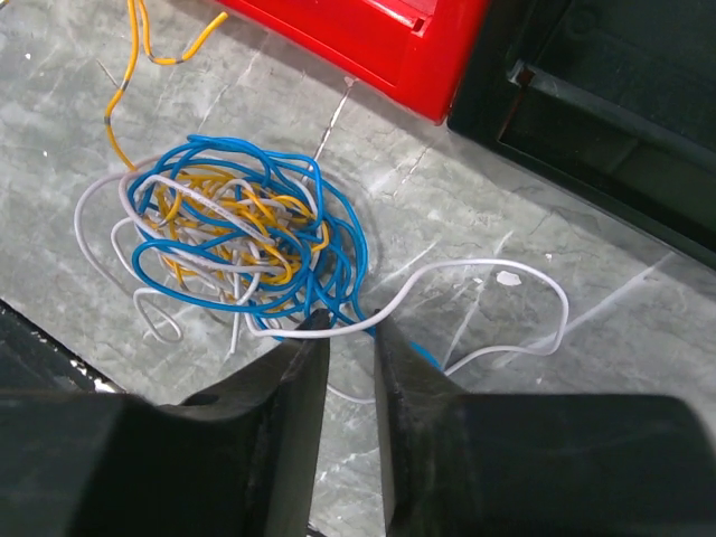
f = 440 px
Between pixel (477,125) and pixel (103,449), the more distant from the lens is pixel (477,125).
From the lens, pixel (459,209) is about 0.157 m away.
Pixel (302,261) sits 0.151 m from the camera.
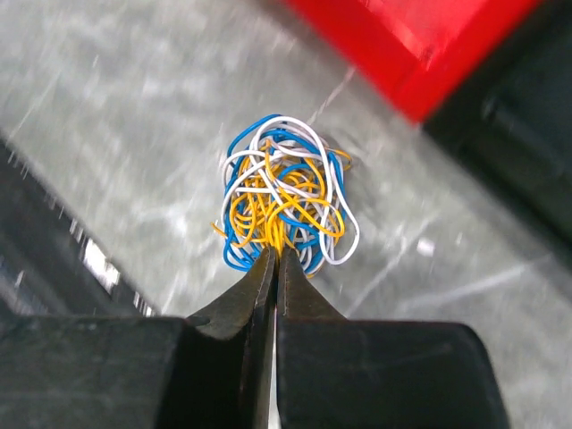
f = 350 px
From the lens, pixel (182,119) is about 0.196 m away.
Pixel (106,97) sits 0.208 m from the camera.
